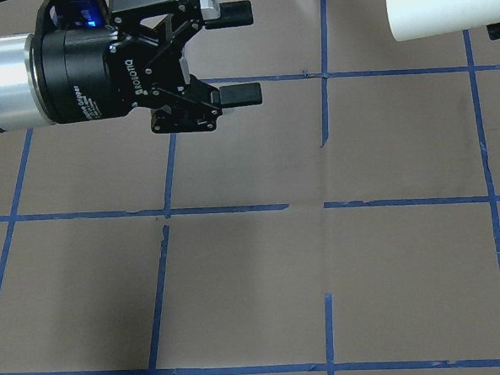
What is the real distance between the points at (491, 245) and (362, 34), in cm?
42.7
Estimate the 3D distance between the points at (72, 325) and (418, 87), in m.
0.638
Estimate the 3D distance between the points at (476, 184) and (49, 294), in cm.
64.8
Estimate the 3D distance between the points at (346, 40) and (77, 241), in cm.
54.6
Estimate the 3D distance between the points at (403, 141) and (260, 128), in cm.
22.8
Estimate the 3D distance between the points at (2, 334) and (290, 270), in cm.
41.6
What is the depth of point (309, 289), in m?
0.831
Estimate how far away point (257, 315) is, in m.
0.824
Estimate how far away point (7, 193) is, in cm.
92.0
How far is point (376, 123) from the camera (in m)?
0.941
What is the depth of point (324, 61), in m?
0.994
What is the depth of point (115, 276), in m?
0.858
